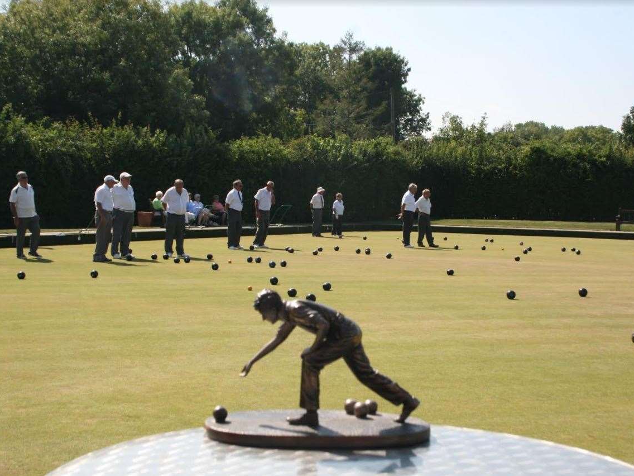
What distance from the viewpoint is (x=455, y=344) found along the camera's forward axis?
8797 mm

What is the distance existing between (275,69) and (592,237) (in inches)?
1324

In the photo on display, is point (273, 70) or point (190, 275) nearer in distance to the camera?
point (190, 275)

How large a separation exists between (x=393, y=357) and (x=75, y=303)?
16.8 feet

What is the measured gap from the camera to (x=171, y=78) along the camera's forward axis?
4509cm

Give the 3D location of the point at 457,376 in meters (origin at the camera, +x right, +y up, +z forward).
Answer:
(1.06, -1.05, 7.24)

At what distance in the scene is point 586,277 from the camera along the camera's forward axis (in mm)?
16272

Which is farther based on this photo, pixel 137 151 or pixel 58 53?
pixel 58 53

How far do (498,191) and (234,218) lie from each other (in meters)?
21.4

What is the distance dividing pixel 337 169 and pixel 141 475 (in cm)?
3579

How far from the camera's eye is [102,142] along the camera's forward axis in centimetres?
3222

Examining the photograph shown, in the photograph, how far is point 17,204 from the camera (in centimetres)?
1903

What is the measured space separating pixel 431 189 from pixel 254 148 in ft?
31.9

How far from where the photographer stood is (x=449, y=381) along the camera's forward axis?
7059 mm

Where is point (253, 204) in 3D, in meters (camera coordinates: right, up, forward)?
(-2.44, 1.28, 37.03)

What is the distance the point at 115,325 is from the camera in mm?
9894

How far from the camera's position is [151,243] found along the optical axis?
2573cm

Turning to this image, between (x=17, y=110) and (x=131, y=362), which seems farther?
(x=17, y=110)

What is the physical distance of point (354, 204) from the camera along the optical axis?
40.1 meters

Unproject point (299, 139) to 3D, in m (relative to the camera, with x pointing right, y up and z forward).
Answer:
(-0.73, 4.06, 39.89)

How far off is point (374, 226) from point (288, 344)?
28.7 metres

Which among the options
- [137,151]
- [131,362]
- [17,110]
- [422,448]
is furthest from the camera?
[17,110]

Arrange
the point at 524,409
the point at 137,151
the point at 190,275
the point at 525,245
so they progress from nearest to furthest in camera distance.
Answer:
the point at 524,409 < the point at 190,275 < the point at 525,245 < the point at 137,151
